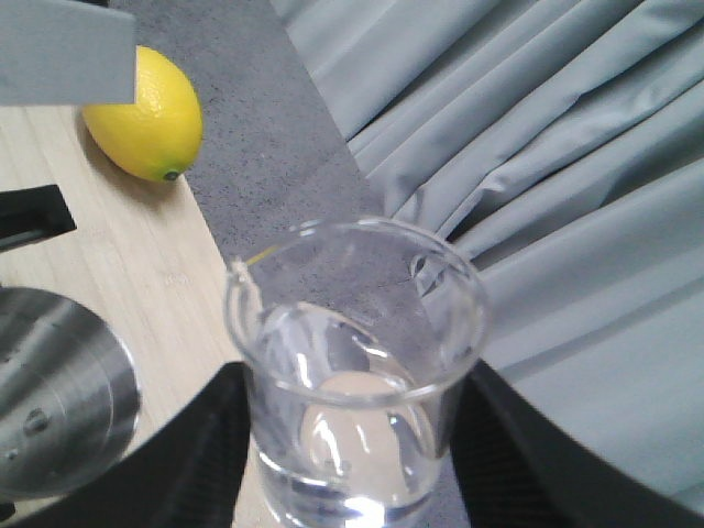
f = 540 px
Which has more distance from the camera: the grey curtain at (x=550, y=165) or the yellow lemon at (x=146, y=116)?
The grey curtain
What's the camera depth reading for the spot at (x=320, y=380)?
About 0.124 m
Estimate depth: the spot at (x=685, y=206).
About 0.515 m
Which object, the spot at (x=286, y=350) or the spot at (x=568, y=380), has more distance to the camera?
The spot at (x=568, y=380)
